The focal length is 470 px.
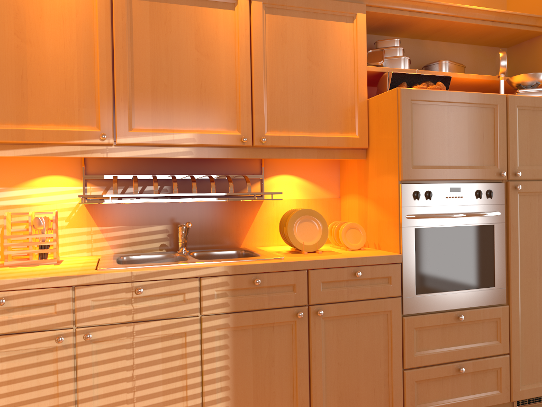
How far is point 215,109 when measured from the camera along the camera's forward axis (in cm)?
210

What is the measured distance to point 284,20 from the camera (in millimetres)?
2198

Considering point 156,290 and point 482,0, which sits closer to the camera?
point 156,290

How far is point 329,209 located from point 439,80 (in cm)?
88

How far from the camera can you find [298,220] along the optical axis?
220cm

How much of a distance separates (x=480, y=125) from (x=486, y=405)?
133 centimetres

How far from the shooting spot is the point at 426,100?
2.12m

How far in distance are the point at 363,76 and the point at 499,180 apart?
83cm

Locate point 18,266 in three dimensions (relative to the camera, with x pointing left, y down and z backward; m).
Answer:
(1.02, 0.26, -1.91)

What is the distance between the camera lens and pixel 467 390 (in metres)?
2.21

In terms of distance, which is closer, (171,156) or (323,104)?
(171,156)

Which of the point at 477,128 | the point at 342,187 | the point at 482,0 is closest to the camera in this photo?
the point at 477,128

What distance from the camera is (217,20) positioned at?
6.89 ft

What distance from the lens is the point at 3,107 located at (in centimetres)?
184

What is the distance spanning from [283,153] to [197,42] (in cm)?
63

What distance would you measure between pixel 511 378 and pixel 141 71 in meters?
2.24

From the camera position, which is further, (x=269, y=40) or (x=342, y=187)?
(x=342, y=187)

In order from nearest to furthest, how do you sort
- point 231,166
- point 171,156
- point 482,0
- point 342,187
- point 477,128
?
point 171,156 → point 477,128 → point 231,166 → point 342,187 → point 482,0

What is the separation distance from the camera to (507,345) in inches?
89.3

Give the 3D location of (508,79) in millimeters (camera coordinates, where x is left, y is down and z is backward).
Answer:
(-1259, -657, -2484)

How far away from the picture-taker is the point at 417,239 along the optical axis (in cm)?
211

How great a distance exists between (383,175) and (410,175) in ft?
0.50

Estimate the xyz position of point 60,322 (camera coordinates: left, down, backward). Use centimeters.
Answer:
(74, 42, -165)
